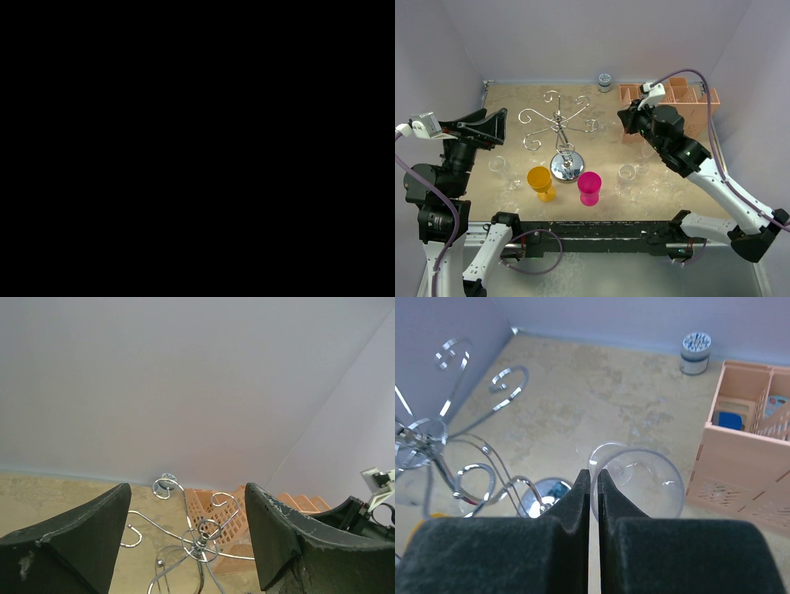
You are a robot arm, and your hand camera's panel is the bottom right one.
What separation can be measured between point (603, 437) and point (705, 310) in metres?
0.353

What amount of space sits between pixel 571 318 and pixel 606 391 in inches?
10.49

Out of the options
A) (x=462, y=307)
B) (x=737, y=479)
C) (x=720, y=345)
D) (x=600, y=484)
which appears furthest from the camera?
(x=462, y=307)

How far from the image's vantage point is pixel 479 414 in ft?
2.267

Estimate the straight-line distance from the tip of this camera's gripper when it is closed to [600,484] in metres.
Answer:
0.034

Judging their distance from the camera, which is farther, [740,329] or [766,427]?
[740,329]

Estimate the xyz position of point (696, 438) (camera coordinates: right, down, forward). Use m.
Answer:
(0.208, -0.022, 0.503)

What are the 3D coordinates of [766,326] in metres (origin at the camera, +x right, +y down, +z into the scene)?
(0.351, -0.253, 0.495)

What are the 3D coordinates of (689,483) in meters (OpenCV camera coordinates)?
(0.136, 0.050, 0.353)

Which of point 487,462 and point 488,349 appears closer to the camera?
point 487,462

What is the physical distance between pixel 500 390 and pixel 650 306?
0.465 m

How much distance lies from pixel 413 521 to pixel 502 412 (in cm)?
34.5

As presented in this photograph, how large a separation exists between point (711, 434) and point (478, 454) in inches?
22.83

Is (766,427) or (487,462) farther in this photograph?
(487,462)

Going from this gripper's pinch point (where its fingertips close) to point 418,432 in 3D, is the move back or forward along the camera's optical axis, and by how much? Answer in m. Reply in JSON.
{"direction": "forward", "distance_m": 0.074}

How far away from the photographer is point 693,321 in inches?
21.66

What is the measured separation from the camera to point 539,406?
0.648m

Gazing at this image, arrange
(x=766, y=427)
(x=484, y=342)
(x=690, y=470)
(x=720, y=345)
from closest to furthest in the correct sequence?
(x=766, y=427) → (x=690, y=470) → (x=720, y=345) → (x=484, y=342)

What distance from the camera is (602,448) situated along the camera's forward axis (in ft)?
1.789

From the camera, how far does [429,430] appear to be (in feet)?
0.795

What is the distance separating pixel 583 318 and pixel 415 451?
0.603 metres

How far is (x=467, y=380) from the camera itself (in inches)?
29.79

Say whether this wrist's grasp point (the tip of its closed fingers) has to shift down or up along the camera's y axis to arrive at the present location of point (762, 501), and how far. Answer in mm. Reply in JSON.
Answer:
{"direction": "down", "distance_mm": 50}

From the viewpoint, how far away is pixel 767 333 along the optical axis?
19.84 inches

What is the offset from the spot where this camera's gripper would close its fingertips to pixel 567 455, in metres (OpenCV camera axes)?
(-0.064, 0.000, 0.409)

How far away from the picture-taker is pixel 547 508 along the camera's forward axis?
0.480m

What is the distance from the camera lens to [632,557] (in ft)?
0.105
